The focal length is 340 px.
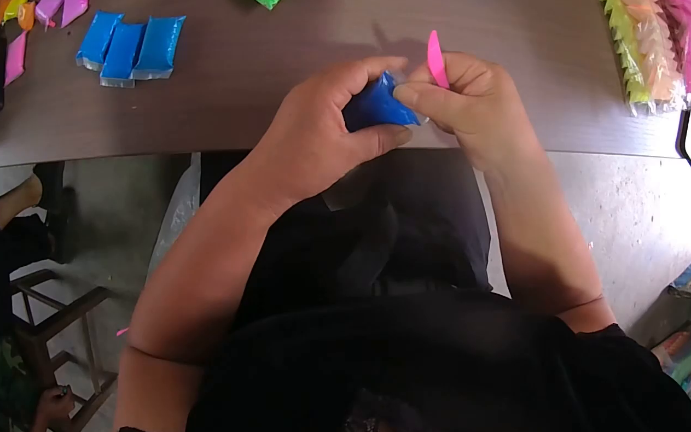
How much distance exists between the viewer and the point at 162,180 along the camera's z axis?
36.78 inches

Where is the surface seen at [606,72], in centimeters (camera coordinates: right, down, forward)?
(36.4, -20.0, 33.6)

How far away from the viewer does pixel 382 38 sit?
31.4 centimetres

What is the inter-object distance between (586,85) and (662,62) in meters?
0.129

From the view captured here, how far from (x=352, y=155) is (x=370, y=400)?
16.3cm

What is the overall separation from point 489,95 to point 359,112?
98 millimetres

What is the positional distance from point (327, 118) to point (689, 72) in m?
0.516

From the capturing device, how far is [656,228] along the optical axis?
3.652 feet

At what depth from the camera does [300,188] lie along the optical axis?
0.766 ft

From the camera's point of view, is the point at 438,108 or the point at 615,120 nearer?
the point at 438,108

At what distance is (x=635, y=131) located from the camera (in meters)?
0.352

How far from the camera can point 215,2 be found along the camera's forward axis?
0.296 meters

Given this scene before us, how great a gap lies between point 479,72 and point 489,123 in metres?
0.040

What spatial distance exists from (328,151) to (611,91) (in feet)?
1.370

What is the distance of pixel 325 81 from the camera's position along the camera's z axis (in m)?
0.218

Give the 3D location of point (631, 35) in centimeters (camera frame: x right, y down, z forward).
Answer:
(39.6, -25.2, 29.3)

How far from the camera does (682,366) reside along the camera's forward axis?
99.8cm

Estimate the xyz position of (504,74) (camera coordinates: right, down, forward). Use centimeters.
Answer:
(11.7, -10.6, 21.6)

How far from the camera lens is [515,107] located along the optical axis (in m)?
0.217
